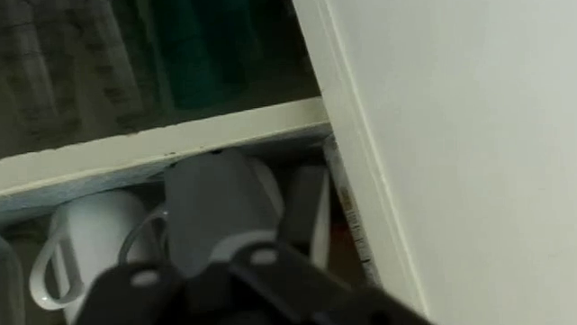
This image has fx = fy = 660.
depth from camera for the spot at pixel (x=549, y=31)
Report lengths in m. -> 0.337
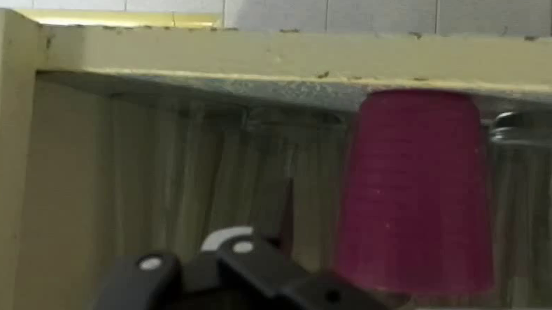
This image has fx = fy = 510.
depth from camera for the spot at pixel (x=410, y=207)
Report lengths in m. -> 0.211
